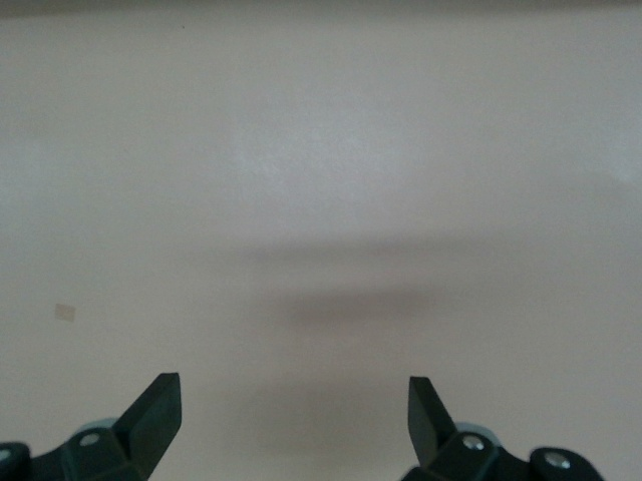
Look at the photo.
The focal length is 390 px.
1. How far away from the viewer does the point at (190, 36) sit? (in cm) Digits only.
53.0
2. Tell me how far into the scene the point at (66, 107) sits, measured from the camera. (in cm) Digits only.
54.3
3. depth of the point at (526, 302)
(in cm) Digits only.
56.3
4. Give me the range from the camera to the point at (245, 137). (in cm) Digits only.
54.4
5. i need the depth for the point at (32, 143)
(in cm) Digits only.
54.9
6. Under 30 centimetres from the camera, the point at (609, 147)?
no
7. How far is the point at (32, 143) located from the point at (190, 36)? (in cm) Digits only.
27.3
